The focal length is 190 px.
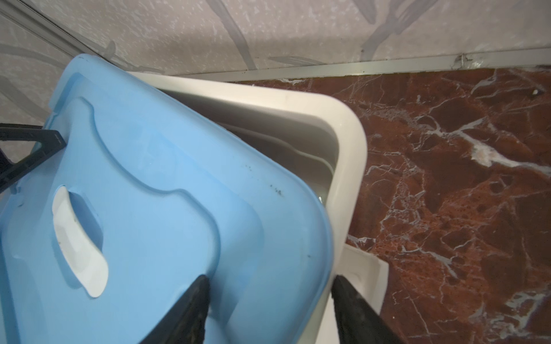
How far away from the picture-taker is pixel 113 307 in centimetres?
12.4

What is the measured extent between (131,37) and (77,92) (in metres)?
0.268

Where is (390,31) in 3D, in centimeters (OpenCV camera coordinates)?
(16.2, -17.7, 25.8)

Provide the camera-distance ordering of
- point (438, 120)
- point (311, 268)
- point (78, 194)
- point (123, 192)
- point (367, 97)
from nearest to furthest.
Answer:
point (311, 268) → point (123, 192) → point (78, 194) → point (438, 120) → point (367, 97)

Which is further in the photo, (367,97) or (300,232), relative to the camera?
(367,97)

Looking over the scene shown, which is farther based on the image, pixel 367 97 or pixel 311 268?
pixel 367 97

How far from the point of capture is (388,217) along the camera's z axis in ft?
0.772

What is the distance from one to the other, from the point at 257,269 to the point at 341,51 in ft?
1.081

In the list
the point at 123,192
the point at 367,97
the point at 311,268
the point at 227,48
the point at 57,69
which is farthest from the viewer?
the point at 57,69

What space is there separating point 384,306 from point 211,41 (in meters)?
0.454

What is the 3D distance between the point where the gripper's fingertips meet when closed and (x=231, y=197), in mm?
43

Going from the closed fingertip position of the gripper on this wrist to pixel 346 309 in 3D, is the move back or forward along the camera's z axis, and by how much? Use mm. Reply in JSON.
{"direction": "back", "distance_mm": 18}

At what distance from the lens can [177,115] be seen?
4.95 inches

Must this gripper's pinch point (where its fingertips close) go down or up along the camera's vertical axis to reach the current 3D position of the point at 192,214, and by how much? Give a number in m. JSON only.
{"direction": "up", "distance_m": 0.028}

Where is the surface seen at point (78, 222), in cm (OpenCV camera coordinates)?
(-15.1, 3.7, 15.4)

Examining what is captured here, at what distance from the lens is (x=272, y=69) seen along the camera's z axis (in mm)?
373

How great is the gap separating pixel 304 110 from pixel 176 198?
0.091 m

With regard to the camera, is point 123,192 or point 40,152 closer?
point 123,192

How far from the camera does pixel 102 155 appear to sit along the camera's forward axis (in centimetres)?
15.6

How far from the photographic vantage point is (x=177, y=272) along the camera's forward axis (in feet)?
0.360

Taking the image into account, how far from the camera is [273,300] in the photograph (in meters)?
0.082

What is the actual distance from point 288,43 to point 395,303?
36.4 centimetres

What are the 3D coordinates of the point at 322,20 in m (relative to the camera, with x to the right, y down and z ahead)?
(0.075, -0.197, 0.267)

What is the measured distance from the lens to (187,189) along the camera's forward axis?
0.117m

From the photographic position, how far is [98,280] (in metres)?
0.135

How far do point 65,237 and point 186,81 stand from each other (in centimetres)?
15.5

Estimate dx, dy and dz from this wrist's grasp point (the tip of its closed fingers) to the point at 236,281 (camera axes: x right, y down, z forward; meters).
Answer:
(-0.014, -0.001, 0.000)
